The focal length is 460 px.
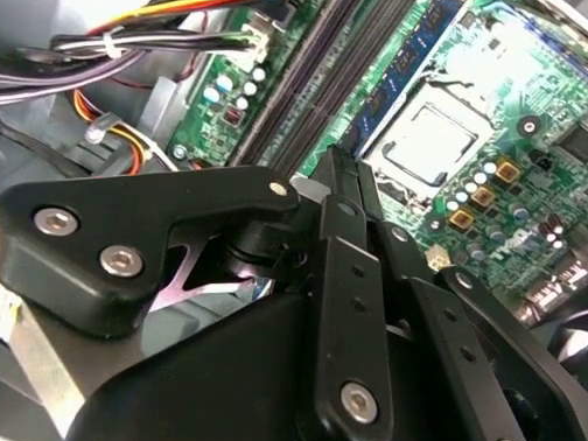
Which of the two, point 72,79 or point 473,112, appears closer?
point 72,79

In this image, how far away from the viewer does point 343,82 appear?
9.07 inches

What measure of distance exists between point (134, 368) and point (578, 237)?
269mm

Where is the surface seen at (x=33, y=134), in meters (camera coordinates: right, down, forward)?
(-0.124, -0.041, 0.220)

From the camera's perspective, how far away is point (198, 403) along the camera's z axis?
63 mm

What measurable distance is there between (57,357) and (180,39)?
0.480ft

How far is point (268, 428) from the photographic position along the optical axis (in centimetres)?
6.4

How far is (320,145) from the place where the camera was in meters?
0.253

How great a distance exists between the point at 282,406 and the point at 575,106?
23.1 cm

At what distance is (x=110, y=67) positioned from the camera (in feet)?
0.629

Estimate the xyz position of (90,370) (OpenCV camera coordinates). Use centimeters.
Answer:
(-3.0, 2.2, 6.9)

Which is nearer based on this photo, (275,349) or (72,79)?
(275,349)

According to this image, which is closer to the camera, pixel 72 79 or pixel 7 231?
pixel 7 231

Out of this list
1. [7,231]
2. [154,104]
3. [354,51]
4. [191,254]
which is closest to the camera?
[7,231]

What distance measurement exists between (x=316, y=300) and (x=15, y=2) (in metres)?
0.260

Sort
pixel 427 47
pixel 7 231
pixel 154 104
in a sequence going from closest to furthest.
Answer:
pixel 7 231, pixel 427 47, pixel 154 104

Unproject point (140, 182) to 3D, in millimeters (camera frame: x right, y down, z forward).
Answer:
(-31, -8, 95)

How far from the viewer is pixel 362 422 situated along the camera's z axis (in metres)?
0.062

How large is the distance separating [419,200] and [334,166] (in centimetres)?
12.1

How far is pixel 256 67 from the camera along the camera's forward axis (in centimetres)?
22.8

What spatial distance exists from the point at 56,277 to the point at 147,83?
0.214 m

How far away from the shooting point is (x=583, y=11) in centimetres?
14.2

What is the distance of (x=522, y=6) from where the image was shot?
0.600 ft
